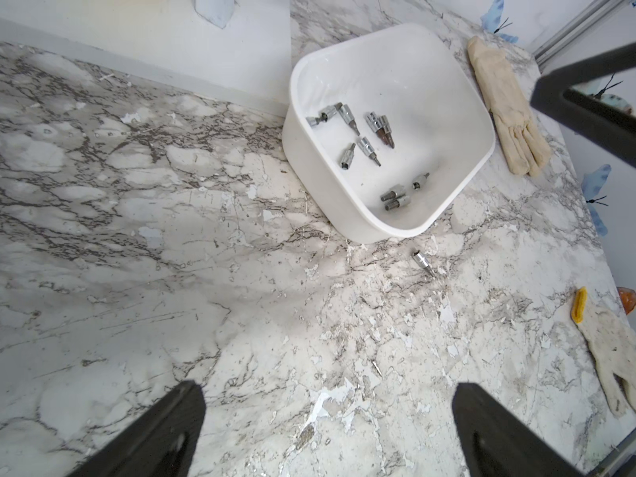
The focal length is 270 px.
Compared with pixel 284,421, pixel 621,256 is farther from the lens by 33 cm.
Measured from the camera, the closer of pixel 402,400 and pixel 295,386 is pixel 295,386.
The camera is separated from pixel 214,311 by 20 cm.
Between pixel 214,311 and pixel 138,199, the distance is 9 cm.
